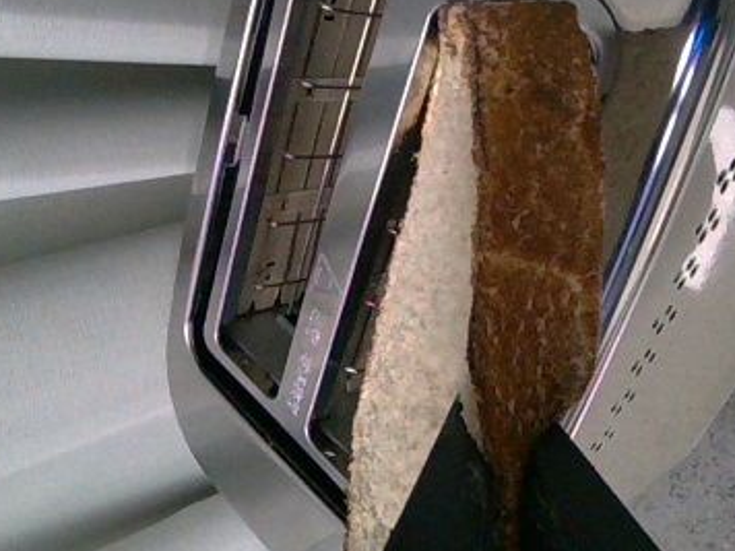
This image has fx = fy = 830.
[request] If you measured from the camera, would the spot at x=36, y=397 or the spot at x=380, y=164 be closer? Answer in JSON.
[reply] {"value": "spot at x=380, y=164"}
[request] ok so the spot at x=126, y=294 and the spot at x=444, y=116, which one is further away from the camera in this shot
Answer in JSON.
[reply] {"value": "spot at x=126, y=294"}
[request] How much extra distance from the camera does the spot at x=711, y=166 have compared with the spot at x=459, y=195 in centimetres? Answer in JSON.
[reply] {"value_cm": 8.5}
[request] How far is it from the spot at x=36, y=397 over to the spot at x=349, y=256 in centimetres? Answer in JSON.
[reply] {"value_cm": 18.1}
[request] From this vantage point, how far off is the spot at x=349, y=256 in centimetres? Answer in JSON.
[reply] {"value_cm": 23.2}
